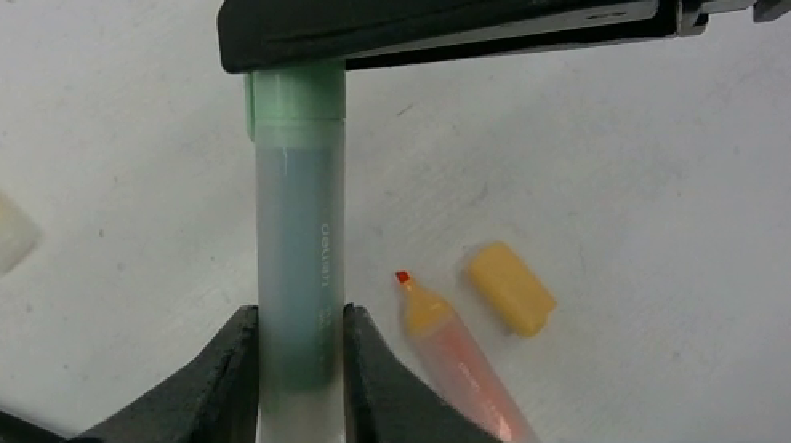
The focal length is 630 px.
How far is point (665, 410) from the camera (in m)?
0.286
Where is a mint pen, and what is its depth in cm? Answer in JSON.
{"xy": [295, 103], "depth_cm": 12.7}
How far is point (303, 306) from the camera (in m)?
0.131
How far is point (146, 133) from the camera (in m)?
0.301
